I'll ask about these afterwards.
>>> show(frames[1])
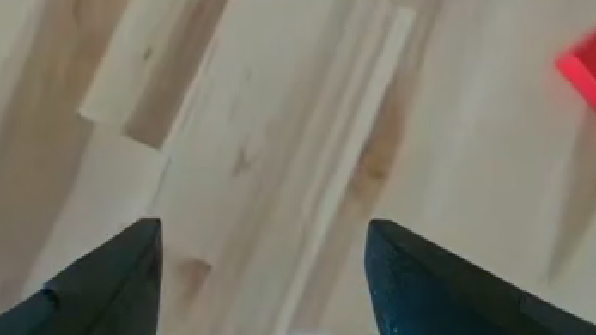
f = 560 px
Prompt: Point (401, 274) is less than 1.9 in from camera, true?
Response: No.

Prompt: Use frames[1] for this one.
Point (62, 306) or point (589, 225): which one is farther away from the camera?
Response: Point (589, 225), I'd say.

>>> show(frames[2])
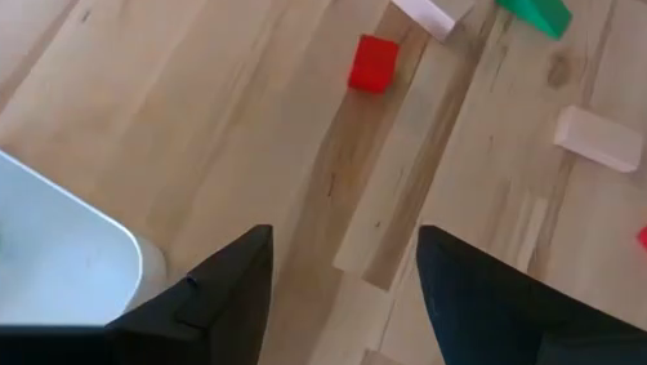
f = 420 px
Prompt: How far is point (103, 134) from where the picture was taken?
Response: The depth is 11.9 in.

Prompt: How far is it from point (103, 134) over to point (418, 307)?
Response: Best guess: 10.2 in.

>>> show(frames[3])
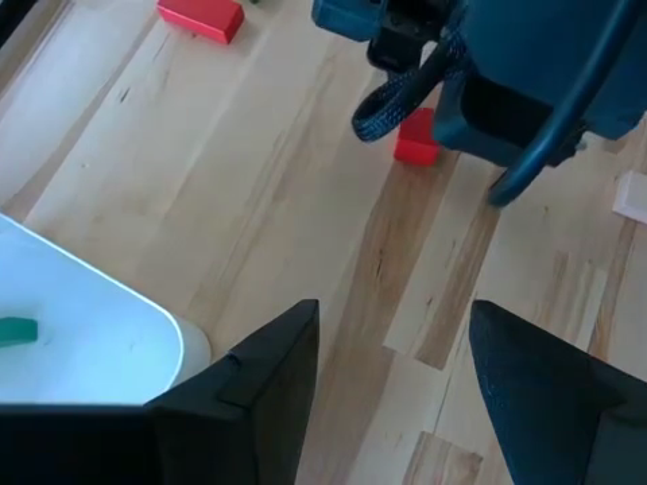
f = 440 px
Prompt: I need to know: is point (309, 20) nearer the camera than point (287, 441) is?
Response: No.

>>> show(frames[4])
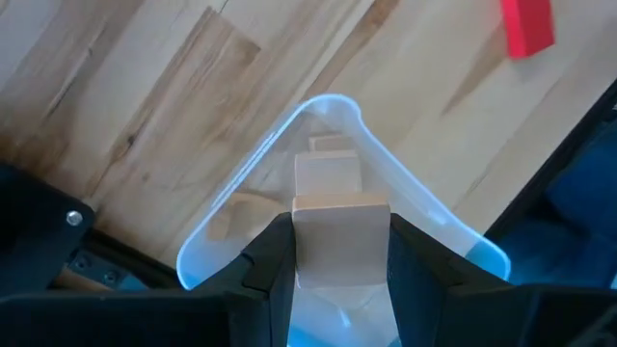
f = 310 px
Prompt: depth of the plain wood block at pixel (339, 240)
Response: Estimated at 3.8 in.

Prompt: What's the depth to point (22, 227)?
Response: The camera is 7.8 in from point (22, 227).

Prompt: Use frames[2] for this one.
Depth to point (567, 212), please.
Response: It's 12.7 in away.

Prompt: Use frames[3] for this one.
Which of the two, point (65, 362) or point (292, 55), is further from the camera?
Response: point (292, 55)

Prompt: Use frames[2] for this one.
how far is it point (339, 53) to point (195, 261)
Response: Roughly 7.6 in.

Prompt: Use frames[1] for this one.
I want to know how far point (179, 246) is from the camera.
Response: About 10.1 in.

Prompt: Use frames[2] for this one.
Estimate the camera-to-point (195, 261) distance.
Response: 11.4 in from the camera.

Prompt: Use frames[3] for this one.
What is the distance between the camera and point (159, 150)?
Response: Close to 13.3 in.

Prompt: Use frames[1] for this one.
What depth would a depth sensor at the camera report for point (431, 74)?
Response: Around 11.1 in.

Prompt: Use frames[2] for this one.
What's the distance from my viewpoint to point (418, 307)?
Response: Roughly 11.7 in.

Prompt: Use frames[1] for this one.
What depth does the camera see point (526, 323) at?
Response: Approximately 2.8 in.

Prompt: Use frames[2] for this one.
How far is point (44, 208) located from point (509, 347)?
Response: ~12.2 in

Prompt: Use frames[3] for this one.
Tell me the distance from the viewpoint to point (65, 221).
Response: Roughly 12.8 in from the viewpoint.

